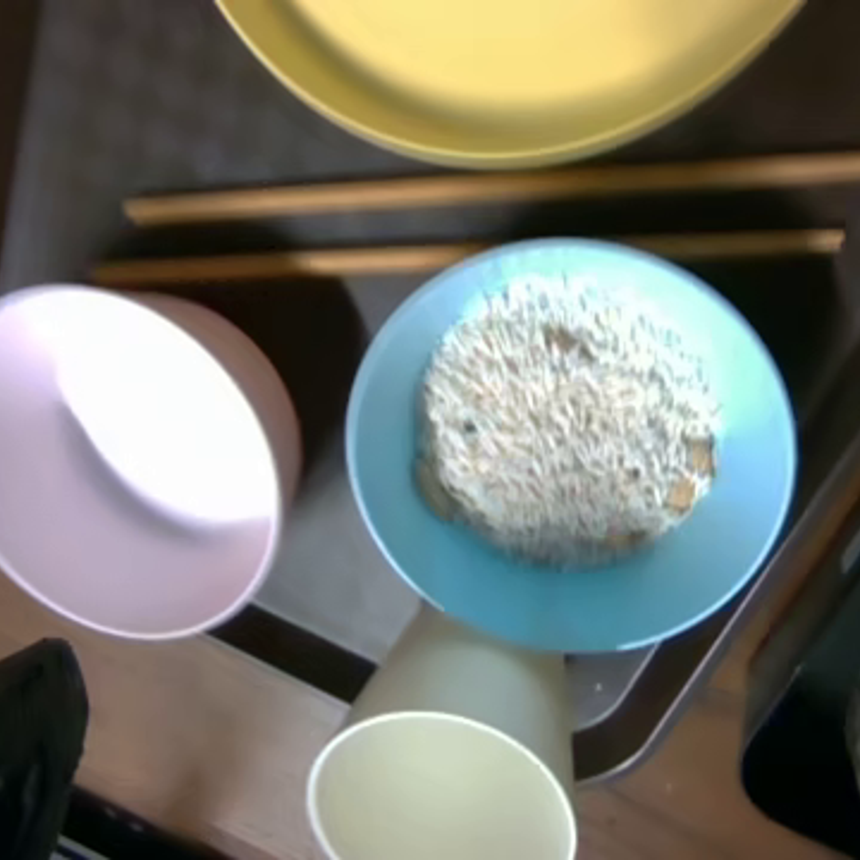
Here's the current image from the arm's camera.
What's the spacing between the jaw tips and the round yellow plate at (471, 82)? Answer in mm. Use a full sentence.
From the end effector fingertips to the round yellow plate at (471, 82) it is 186 millimetres.
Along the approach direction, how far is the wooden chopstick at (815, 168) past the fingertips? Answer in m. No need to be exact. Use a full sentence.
To be level with the wooden chopstick at (815, 168), the gripper must still advance 0.15 metres.
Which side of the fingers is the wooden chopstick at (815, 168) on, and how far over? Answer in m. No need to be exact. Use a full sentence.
The lateral move that lines the hand up with the wooden chopstick at (815, 168) is 0.10 metres right.
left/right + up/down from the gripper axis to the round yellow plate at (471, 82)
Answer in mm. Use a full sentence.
The sideways and vertical offset from the gripper's axis to the round yellow plate at (471, 82) is 3 millimetres right and 69 millimetres up.
